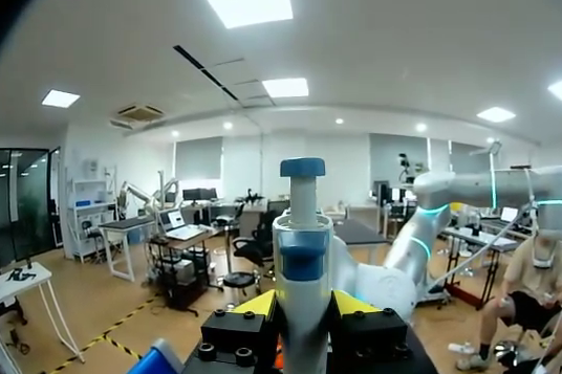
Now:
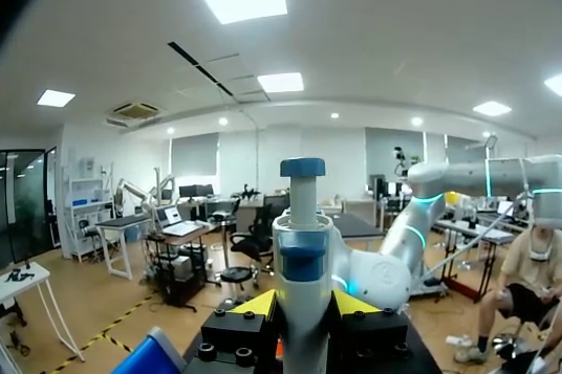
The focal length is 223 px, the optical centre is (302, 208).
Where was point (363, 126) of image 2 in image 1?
[367, 132]
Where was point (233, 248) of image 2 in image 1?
[236, 253]
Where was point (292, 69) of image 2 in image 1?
[296, 74]
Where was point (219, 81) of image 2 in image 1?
[224, 85]
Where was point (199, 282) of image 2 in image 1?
[202, 286]
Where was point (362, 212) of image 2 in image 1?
[365, 218]
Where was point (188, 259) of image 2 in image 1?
[190, 263]
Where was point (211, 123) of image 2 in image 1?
[215, 127]
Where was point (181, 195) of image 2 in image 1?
[185, 198]
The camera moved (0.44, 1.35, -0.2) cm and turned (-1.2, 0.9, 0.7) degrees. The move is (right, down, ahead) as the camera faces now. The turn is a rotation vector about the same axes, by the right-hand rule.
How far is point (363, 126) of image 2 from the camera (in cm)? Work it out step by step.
Same point in image 1: (367, 132)
Lens distortion: too large to triangulate
Estimated depth ≈ 508.3 cm
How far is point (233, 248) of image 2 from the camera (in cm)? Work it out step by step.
Same point in image 1: (236, 253)
Lens distortion: small
Without the rotation = (236, 253) rotated by (1.2, -0.9, -0.7) degrees = (233, 249)
Shift in y = 249 − 248 = 1 px, too small to triangulate
Estimated depth ≈ 247.3 cm
